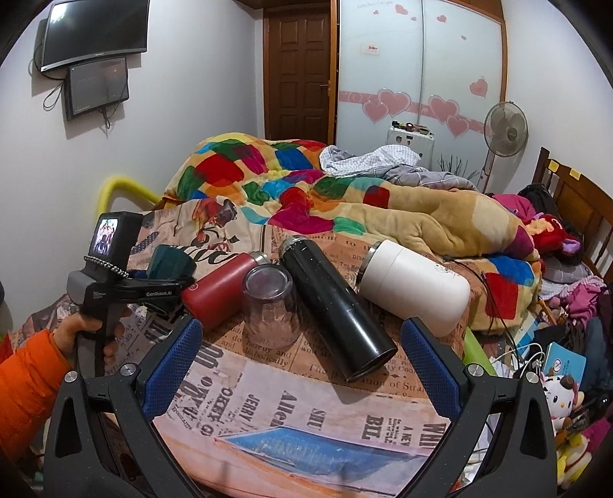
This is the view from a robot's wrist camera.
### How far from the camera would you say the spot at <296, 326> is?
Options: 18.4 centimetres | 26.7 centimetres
26.7 centimetres

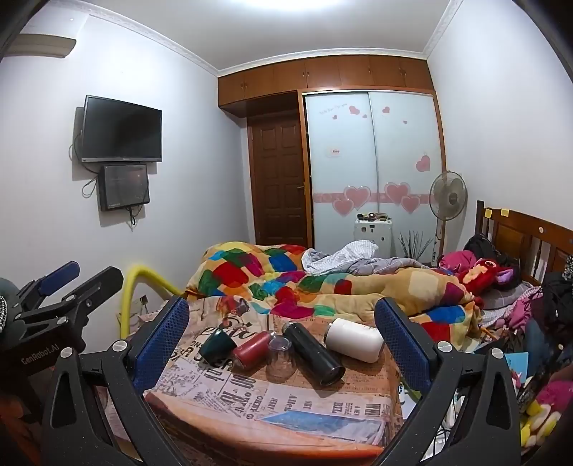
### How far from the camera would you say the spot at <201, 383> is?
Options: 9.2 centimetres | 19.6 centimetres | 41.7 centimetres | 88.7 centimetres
41.7 centimetres

